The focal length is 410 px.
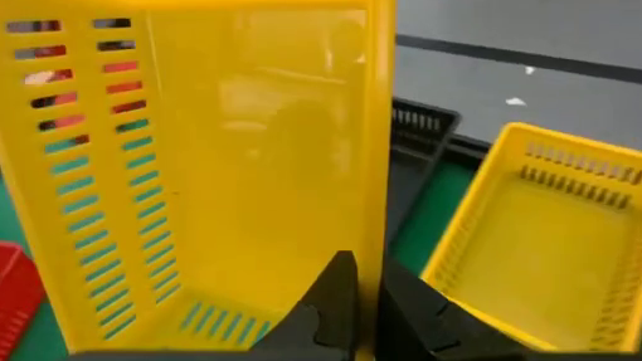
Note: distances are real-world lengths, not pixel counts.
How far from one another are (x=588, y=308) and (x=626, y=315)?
1.75 inches

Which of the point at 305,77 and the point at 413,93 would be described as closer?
the point at 305,77

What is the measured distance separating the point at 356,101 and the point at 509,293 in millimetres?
217

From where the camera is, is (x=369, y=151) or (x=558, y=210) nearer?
(x=369, y=151)

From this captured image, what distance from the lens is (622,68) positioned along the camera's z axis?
139.8 centimetres

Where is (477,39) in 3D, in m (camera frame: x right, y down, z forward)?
(0.624, -0.560, 1.655)

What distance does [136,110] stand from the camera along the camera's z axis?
0.161 meters

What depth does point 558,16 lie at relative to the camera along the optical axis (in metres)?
1.631

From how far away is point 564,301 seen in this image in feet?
0.903

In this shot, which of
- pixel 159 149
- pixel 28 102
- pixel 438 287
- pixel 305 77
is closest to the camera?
pixel 28 102

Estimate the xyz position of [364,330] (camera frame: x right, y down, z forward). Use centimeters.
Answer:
(0.9, 3.1, 8.3)

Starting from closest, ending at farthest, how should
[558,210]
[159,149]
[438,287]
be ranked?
[159,149], [438,287], [558,210]

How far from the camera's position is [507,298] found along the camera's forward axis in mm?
287

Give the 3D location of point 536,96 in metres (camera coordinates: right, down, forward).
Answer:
(0.738, -0.288, 1.412)

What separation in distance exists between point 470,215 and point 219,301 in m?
0.192

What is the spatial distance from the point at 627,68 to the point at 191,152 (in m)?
1.679

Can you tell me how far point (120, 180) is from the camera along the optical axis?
15.6cm

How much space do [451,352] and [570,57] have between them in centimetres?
175.1

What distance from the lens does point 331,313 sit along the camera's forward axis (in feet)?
0.223

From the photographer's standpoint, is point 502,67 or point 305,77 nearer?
point 305,77

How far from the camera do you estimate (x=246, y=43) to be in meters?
0.154

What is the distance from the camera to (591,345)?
25.5 cm

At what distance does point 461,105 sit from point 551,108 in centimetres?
28.8
